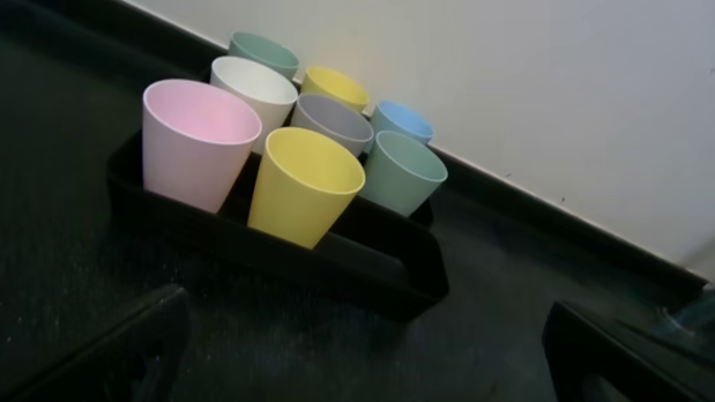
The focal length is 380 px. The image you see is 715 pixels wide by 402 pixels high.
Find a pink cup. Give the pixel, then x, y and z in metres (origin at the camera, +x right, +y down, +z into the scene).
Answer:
(194,139), at (-0.100, -0.038, 0.227)

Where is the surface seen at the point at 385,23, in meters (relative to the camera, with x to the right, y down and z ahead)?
(0.034, -0.218, 0.459)

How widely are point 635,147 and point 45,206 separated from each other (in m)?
0.65

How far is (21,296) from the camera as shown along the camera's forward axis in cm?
19.4

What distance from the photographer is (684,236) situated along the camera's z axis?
58.5cm

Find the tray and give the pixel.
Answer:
(332, 263)

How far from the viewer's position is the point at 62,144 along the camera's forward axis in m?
0.29

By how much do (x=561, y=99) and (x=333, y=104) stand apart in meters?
0.31

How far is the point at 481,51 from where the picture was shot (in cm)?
46.5

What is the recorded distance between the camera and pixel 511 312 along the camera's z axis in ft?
1.30

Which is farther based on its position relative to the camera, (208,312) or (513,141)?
(513,141)

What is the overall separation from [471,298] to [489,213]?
212 mm

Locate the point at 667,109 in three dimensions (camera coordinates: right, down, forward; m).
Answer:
(0.391, -0.116, 0.479)

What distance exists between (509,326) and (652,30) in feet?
1.22

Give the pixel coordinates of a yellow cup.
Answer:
(303, 181)

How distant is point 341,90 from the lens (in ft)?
1.48

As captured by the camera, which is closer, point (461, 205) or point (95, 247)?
point (95, 247)

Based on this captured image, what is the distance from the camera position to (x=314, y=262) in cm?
26.9

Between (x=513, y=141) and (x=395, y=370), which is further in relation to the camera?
(x=513, y=141)

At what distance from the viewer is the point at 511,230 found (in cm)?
55.3
